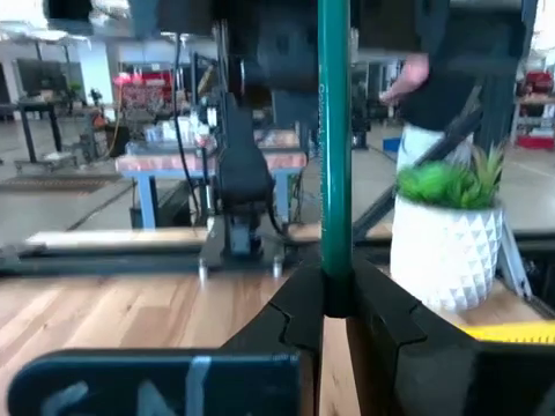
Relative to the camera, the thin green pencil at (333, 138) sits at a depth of 9.2 centimeters.
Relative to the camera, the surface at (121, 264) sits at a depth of 56.7 centimeters.
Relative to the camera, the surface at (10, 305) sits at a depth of 49.1 centimeters.
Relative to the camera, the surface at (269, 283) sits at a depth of 52.2 centimeters.
